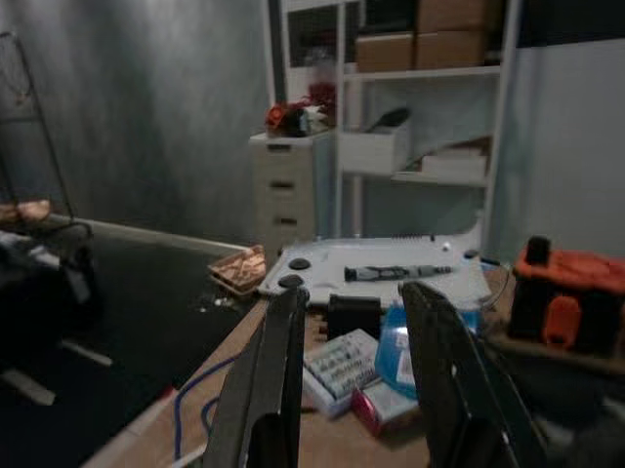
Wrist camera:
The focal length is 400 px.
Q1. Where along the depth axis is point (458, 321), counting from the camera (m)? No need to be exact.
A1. 0.09 m

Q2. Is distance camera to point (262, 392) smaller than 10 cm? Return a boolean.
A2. true

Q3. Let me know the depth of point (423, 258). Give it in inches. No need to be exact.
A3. 20 in

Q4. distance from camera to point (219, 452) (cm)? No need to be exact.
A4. 6 cm

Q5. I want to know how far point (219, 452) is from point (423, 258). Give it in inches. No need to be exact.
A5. 19 in

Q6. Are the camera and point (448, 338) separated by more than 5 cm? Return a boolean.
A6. true

